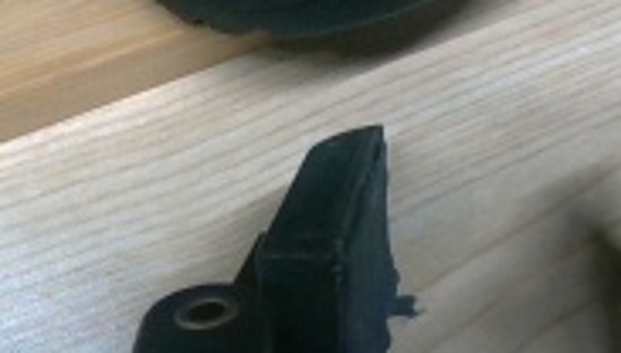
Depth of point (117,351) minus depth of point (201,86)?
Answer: approx. -21mm
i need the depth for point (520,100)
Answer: approx. 120mm
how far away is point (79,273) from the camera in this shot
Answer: approx. 117mm
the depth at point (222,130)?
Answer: approx. 126mm
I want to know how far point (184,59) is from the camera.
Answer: approx. 130mm
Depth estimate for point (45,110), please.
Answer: approx. 129mm
